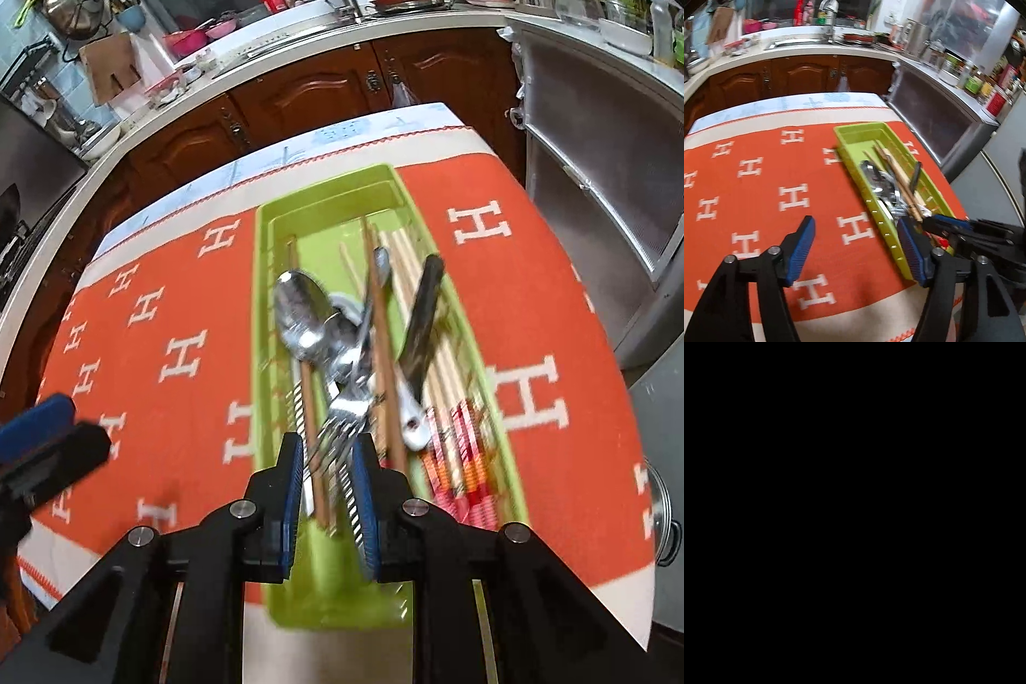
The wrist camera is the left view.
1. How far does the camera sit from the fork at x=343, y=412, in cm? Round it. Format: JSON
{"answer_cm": 19}
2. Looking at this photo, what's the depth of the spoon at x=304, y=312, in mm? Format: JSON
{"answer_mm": 210}
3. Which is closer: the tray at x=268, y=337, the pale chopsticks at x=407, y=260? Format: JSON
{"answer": "tray"}
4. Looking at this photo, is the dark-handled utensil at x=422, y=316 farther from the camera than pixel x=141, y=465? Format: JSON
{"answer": false}
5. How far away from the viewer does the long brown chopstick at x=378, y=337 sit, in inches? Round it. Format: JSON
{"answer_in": 8}
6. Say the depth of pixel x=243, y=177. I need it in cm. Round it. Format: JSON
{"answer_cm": 43}
